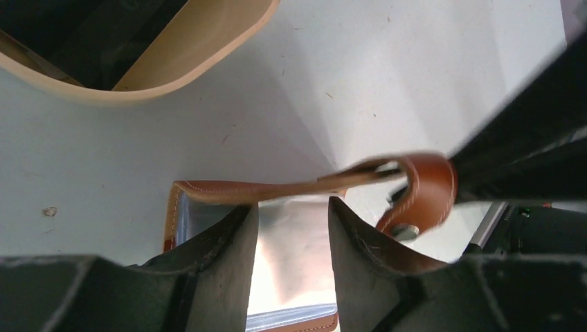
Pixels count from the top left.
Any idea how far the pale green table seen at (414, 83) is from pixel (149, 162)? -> Somewhere around 18.9 centimeters.
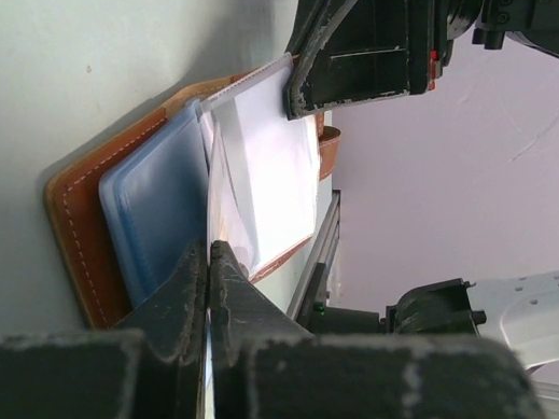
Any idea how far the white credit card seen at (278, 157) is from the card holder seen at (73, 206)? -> Somewhere around 11.4 centimeters.
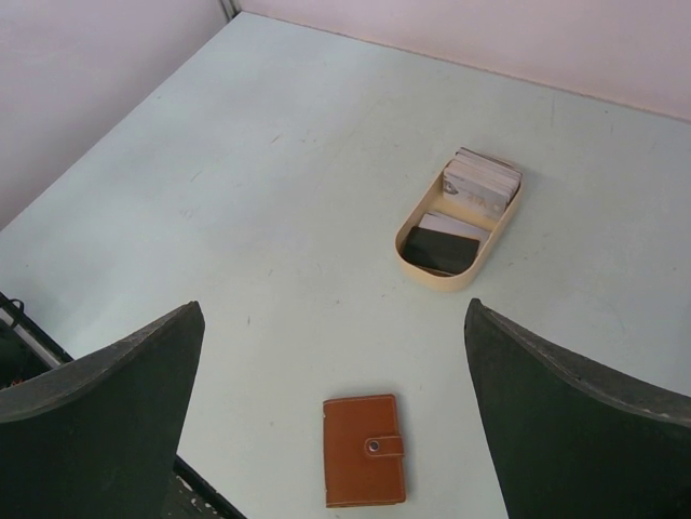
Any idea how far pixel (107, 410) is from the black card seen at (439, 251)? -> Somewhere around 51.1 centimeters.
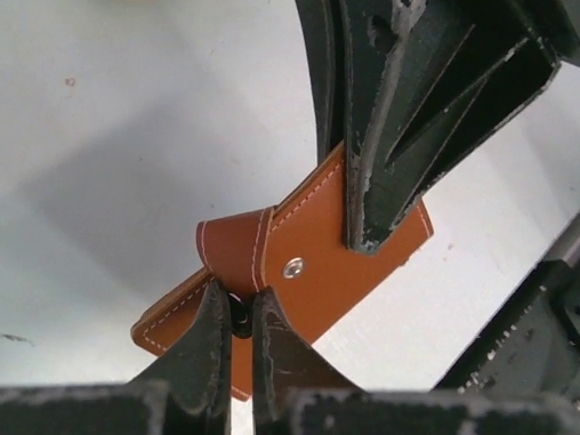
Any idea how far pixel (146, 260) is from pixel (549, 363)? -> Somewhere around 27.7 centimeters.
